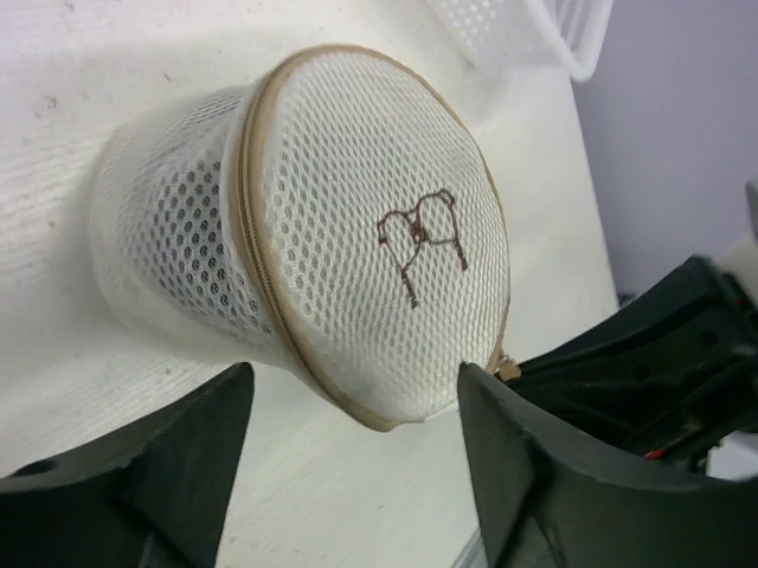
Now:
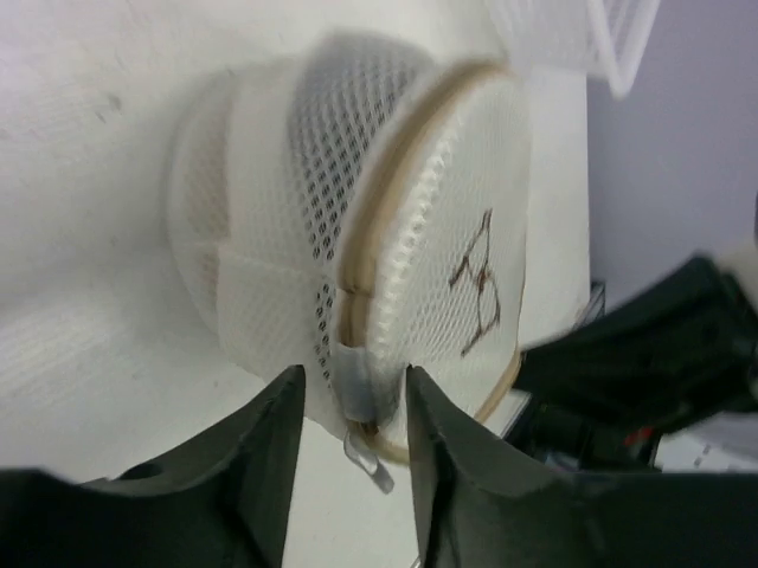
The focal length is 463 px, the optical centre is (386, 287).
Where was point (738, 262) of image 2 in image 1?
moved
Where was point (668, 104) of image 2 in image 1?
[664, 104]
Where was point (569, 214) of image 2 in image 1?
[575, 224]
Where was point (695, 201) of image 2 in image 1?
[715, 198]
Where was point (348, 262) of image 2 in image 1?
moved
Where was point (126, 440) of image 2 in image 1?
[68, 420]
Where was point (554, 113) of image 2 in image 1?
[540, 121]
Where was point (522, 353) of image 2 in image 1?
moved
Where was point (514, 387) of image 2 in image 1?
moved
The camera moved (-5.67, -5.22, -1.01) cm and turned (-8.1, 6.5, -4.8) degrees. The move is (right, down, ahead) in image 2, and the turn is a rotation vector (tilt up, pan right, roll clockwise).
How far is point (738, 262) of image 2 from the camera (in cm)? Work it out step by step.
Same point in image 1: it moved, so can't triangulate
Estimated depth ~ 22.9 cm
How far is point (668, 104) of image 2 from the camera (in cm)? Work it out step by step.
Same point in image 1: (664, 104)
Lens distortion: small
With the camera's turn undone = (664, 104) rotated by (8.1, -6.5, 4.8) degrees = (628, 60)
Disparity in y = 60 - 104 = -44 px
Pixels from centre = 60 - 287 = -227 px
Depth = (focal length * move down - pixels from centre * move ahead) / disparity = (463 * (-5.22) - (-227) * (-1.01)) / (-44) = (-2416.86 - 229.27) / (-44) = -2646.13 / (-44) = 60.1 cm
